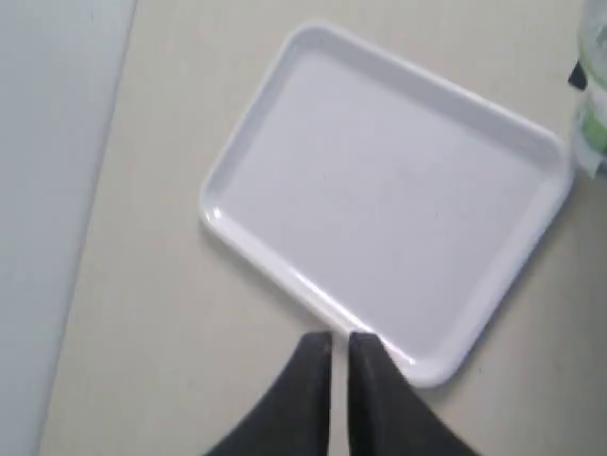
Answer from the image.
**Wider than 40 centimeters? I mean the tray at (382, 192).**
No

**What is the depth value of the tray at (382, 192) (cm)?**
Close to 40.4 centimeters.

